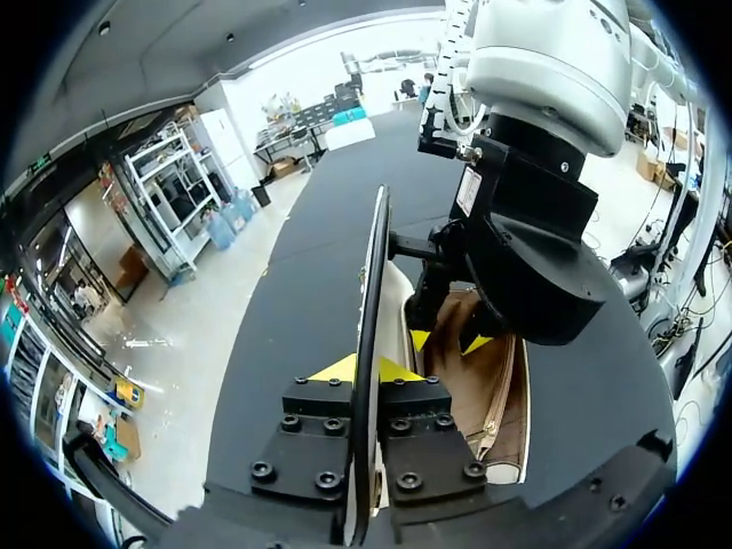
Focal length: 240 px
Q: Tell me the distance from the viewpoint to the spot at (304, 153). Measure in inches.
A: ~186.6 inches
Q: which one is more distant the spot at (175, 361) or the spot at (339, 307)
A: The spot at (175, 361)
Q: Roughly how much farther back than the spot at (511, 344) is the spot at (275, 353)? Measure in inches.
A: ~5.9 inches
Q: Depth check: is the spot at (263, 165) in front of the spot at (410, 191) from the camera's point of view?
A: Nope
